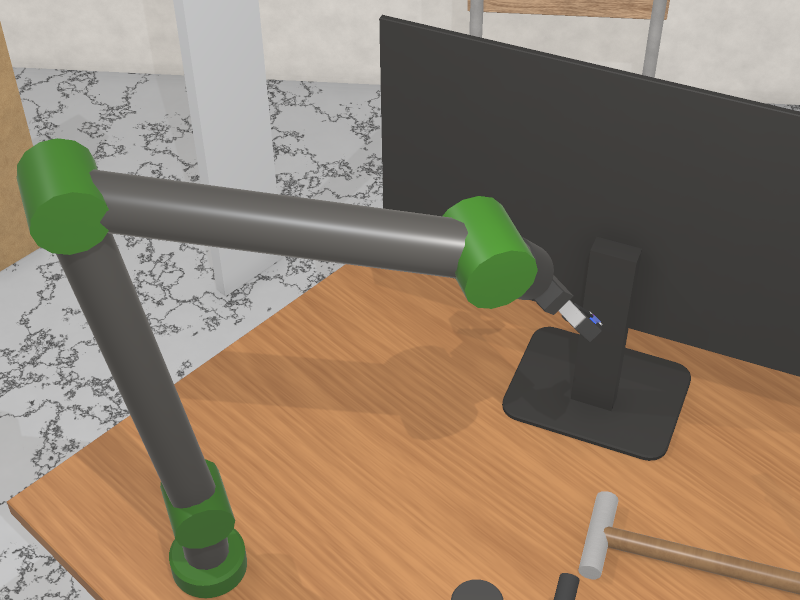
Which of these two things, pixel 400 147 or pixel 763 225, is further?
pixel 400 147

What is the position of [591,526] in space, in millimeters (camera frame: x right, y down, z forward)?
(228, 270, 1604)

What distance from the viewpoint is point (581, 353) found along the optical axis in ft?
5.535

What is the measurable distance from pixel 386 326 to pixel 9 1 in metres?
2.267

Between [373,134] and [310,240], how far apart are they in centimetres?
251.3

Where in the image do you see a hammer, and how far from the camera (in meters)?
[670, 552], 1.576 meters

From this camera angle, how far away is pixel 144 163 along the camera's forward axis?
354.6cm

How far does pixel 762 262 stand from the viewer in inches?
59.35

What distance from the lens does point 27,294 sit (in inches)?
126.59

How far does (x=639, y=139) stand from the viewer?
145.7 centimetres

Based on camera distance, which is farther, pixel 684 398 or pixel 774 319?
pixel 684 398

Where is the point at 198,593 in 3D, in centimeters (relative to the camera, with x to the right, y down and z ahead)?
(-23.3, 33.9, 155.4)

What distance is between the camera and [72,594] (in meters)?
2.645

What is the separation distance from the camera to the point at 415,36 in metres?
1.479

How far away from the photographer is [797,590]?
1548mm

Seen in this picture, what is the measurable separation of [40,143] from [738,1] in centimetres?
269.9

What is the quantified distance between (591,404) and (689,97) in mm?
496

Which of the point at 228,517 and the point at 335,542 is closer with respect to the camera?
the point at 228,517
